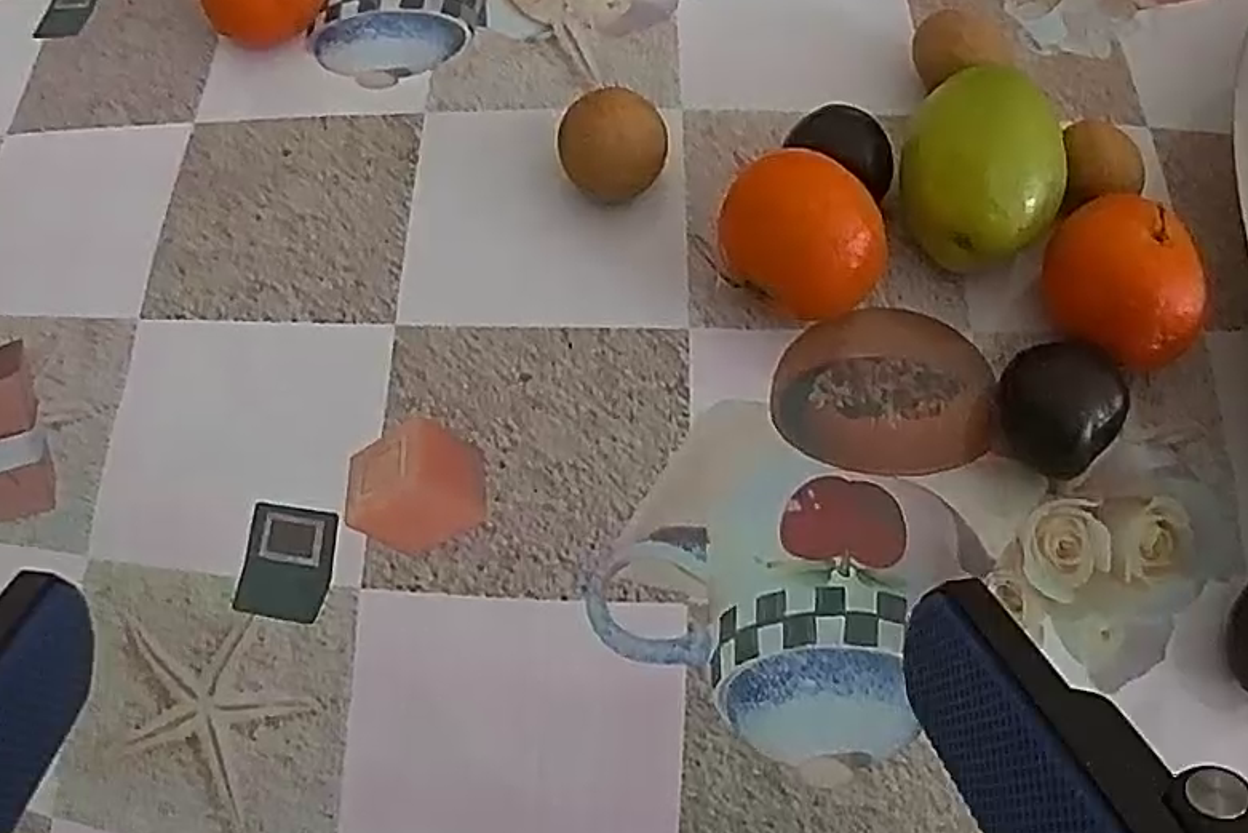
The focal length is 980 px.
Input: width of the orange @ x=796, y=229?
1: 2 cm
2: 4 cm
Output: 2: 4 cm
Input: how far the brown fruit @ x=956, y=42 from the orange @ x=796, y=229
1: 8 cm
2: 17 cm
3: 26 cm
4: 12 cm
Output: 1: 8 cm
